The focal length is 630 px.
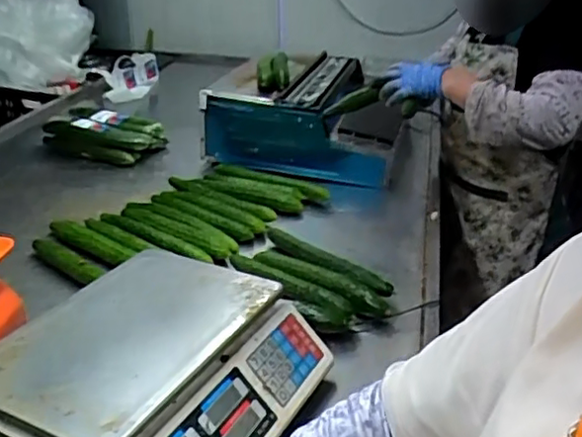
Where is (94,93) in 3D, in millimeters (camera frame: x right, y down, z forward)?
(-545, -347, 1743)

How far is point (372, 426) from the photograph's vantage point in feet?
1.361

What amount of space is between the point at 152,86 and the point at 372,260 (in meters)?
1.011

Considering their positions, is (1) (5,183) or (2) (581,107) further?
(1) (5,183)

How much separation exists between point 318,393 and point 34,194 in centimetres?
81.5

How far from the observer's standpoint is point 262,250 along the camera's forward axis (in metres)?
1.076

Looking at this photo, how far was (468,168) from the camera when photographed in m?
1.273

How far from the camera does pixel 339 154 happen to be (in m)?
1.321

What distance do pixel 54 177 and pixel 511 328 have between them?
3.903ft

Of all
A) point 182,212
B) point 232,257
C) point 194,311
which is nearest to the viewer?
point 194,311

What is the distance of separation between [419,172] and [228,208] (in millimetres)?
505

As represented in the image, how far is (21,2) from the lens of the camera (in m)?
1.928

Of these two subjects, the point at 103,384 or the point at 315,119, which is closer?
the point at 103,384

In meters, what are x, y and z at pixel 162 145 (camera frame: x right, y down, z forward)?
(-0.302, -0.171, 1.476)

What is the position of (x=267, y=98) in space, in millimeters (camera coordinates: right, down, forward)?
(-49, -251, 1308)

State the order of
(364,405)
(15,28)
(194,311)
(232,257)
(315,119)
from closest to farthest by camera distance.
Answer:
(364,405), (194,311), (232,257), (315,119), (15,28)

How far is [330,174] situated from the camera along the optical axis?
133.5cm

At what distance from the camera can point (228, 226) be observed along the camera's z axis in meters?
1.126

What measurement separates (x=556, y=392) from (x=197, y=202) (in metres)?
0.972

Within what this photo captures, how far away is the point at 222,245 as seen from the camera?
3.515 feet

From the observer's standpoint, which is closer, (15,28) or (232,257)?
(232,257)

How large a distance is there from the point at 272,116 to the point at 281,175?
12.6 centimetres

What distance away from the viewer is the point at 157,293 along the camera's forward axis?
77.3cm
